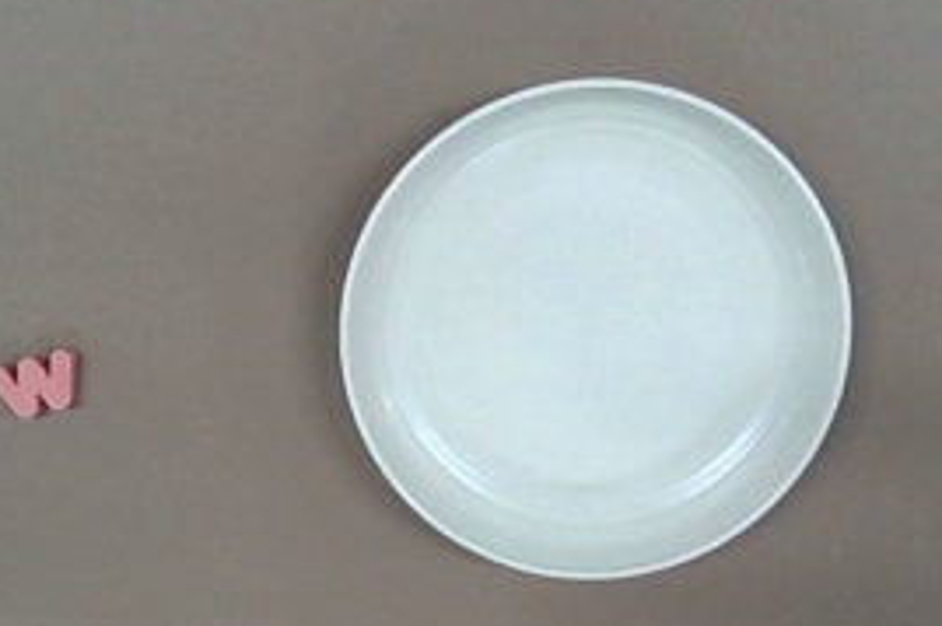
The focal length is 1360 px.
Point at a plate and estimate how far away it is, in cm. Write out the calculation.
Location: (600, 292)
Edge pixels: (341, 330), (849, 330)
Size in the image = 849 − 341 = 508 px
Real size ≈ 19.7 cm
Distance from the camera = focal length × real size / size in the image = 1360 × 19.7 / 508 = 52.7 cm
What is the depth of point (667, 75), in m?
0.519
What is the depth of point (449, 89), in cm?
52.0
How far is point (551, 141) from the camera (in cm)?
51.9
